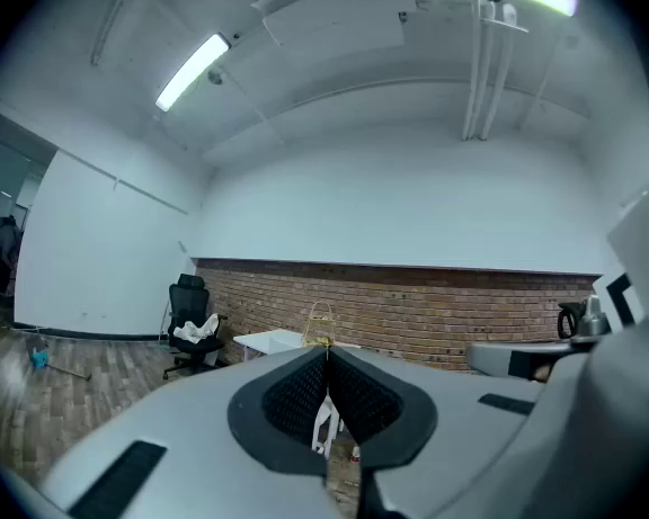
[INFO] the office chair at (186, 298) camera depth: 1.68 m
[INFO] Distance (point (270, 322), the office chair at (186, 298)): 1.11 m
[INFO] larger camera distance point (401, 323) or point (187, 207): Point (187, 207)
